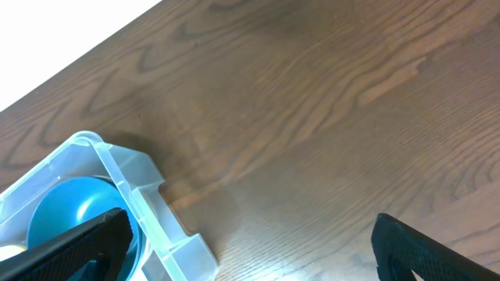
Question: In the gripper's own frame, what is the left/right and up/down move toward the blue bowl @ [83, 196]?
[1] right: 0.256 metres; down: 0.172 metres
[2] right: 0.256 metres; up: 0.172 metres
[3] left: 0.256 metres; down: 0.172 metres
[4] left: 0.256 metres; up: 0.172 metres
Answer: 3

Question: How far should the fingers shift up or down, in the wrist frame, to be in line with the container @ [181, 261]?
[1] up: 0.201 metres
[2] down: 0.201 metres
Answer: 2

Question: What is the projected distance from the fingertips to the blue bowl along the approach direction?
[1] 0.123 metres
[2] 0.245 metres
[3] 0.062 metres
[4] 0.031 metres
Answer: 2

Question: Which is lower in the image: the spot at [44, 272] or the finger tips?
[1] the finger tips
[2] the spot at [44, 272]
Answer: 2

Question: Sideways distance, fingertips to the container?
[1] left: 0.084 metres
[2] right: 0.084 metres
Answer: 1

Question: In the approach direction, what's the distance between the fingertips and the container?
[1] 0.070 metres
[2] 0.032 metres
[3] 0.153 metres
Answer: 3

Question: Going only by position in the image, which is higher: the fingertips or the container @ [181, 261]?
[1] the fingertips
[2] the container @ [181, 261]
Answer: 1

